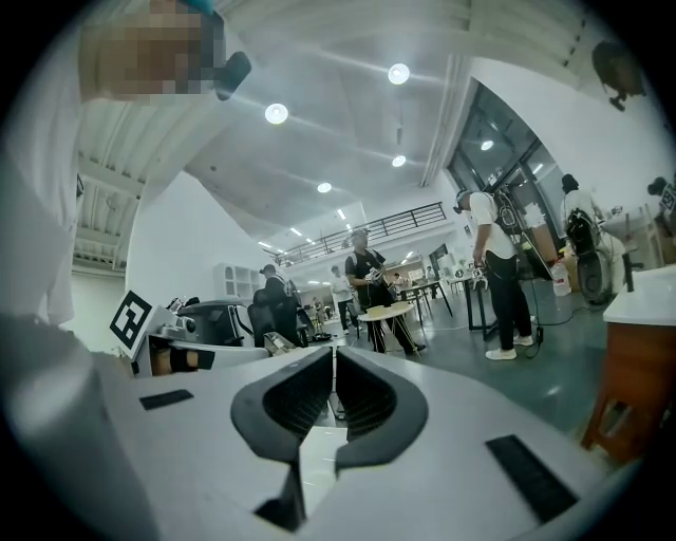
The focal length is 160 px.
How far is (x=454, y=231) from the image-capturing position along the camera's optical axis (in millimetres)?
4986

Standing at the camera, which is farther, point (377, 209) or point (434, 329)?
point (377, 209)

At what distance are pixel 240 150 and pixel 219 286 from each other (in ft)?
12.743

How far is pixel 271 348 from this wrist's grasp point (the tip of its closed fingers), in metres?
1.458

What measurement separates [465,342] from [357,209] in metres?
5.981

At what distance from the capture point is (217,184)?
4267 mm

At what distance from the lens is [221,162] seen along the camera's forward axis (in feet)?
11.878

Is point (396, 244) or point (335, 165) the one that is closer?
point (335, 165)

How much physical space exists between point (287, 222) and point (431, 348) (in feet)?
21.835

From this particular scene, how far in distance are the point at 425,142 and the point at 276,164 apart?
15.537 feet

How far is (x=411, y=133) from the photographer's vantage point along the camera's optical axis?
365.6 cm

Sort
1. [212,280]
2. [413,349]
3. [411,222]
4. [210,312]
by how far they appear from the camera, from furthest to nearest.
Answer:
[411,222], [212,280], [413,349], [210,312]

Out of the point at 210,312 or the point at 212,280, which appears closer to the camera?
the point at 210,312

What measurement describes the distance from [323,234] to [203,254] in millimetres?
4909

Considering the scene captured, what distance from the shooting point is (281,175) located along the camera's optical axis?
184.58 inches

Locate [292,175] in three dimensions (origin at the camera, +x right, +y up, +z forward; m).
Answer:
(-1.504, 3.021, 4.757)

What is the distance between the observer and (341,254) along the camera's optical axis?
20.041 feet

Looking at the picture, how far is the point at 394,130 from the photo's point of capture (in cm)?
346.8

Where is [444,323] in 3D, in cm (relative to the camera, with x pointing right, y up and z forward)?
(182.4, -96.9, 236.1)

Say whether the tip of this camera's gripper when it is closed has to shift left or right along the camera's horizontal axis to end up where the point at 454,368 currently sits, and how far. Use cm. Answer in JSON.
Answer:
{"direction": "right", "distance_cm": 105.7}

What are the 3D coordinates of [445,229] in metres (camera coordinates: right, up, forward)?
(3.966, 1.385, 5.171)

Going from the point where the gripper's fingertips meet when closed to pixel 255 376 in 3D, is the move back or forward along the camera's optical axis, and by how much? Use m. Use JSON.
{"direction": "back", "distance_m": 0.039}

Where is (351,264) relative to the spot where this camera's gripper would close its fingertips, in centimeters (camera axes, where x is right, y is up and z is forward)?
(17.5, 8.6, 185.8)

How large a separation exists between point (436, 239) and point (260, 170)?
6.728 metres

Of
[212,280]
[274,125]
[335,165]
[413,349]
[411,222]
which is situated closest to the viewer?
[413,349]

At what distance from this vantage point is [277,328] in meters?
1.431

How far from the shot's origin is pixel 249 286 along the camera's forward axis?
2988 mm
